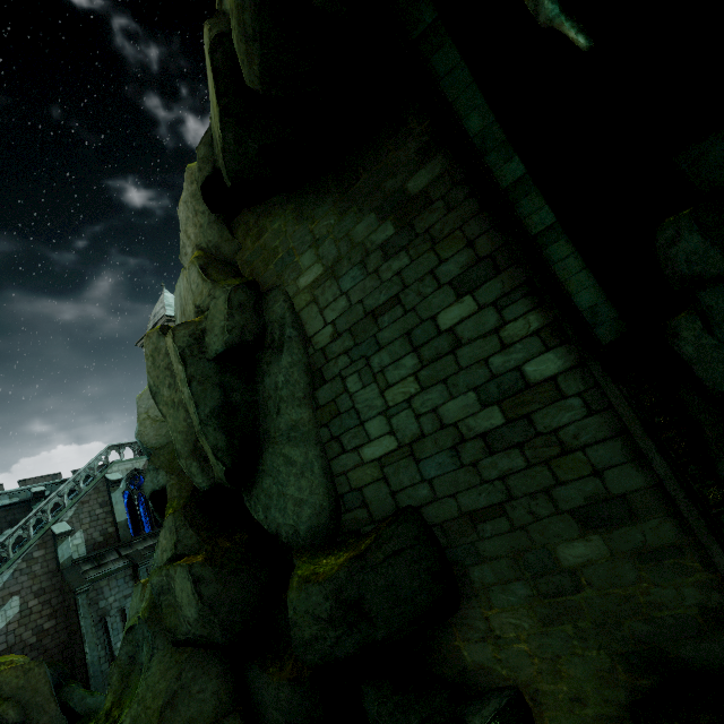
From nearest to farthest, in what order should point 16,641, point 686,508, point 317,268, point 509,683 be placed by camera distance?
1. point 686,508
2. point 509,683
3. point 317,268
4. point 16,641

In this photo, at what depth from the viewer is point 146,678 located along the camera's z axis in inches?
388

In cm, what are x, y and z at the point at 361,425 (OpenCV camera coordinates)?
(-1, 154, 870)

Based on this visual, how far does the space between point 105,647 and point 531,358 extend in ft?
86.1

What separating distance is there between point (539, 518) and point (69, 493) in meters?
29.6

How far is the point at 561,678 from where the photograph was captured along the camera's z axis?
639cm

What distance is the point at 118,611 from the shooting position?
67.7ft

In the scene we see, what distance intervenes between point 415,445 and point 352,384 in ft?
6.95

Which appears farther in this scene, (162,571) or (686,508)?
(162,571)

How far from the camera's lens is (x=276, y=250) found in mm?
10352

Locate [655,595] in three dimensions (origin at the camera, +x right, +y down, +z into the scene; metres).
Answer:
(4.66, 3.71, 5.75)

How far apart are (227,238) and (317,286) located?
4.00m

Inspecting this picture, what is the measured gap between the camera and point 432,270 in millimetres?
7863

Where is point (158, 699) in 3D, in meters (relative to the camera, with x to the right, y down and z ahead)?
(-5.29, 8.80, 9.43)

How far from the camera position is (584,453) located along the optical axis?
20.7ft

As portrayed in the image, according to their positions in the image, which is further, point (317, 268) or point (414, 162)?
point (317, 268)

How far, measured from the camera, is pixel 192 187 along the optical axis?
1198 cm

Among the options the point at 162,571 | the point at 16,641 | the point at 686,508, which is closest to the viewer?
the point at 686,508

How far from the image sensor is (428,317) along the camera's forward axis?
25.9 ft

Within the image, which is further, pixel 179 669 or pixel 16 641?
pixel 16 641

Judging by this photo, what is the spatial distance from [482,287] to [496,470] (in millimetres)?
3614

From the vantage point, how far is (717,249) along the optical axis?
15.4ft

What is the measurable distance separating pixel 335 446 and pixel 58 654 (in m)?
22.1
